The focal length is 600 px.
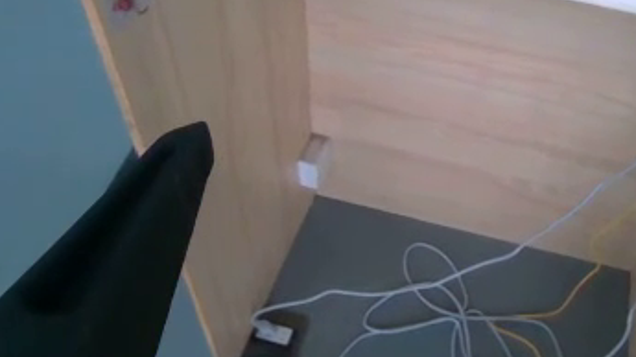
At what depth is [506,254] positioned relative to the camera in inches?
50.73

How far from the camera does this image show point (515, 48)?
95.5 centimetres

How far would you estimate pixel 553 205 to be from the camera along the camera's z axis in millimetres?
1182

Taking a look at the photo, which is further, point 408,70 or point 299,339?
point 299,339

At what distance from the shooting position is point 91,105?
1.64 meters

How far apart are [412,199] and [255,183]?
42.6cm

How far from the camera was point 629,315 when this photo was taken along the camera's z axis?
117.4 cm

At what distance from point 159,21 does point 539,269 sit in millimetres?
945

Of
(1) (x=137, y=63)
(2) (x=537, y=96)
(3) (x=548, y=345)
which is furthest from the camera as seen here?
(3) (x=548, y=345)

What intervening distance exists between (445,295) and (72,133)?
3.202 feet

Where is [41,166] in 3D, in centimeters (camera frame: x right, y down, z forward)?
(-62.9, -2.8, 153.1)

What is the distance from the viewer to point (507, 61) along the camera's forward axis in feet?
3.21

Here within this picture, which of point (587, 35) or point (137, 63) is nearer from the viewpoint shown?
point (137, 63)

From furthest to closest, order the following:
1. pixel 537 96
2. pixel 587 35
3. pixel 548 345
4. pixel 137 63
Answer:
1. pixel 548 345
2. pixel 537 96
3. pixel 587 35
4. pixel 137 63

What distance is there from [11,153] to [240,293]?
775 millimetres

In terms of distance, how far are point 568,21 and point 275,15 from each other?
44.1 cm

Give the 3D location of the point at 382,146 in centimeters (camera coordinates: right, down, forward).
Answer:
(13.4, -6.3, 122.4)

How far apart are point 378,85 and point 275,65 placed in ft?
0.72

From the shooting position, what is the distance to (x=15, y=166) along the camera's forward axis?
1.54 metres

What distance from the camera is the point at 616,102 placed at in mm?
955

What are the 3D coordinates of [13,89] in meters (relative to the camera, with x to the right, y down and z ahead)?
(-0.761, -0.229, 1.686)

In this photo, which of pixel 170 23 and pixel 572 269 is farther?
pixel 572 269

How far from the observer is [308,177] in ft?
4.08
